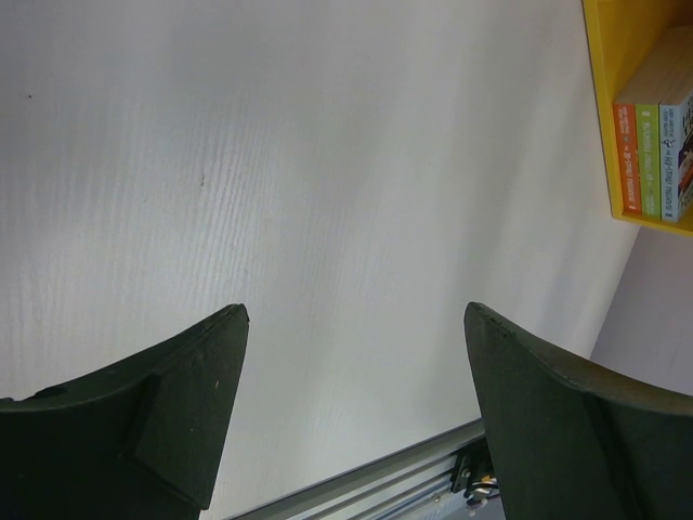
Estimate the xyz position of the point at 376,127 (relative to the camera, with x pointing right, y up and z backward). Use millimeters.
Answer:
(18, 97, -306)

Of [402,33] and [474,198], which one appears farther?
[474,198]

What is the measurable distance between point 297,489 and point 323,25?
381 mm

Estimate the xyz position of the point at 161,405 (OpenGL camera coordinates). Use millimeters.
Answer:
(-39, -30, -86)

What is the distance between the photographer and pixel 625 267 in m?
0.760

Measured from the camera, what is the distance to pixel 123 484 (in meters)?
0.073

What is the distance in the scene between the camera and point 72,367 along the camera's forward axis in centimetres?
23.4

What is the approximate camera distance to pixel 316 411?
0.369 m

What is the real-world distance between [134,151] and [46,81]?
4.5cm

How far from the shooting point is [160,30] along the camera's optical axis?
207 millimetres

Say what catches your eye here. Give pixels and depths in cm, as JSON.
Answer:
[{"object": "blue-grey book", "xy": [675, 163], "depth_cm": 48.8}, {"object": "orange-red book", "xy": [625, 157], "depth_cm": 52.9}, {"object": "lime green book", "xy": [648, 163], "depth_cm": 51.3}]

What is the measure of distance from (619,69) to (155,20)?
48.3cm

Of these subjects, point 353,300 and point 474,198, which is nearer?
point 353,300

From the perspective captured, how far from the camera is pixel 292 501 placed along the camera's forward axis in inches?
15.40

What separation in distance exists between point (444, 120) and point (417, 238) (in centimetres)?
10.1

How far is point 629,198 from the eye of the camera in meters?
0.579

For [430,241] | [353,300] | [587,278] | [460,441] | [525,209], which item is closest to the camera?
[353,300]

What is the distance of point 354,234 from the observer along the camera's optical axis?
0.327 meters
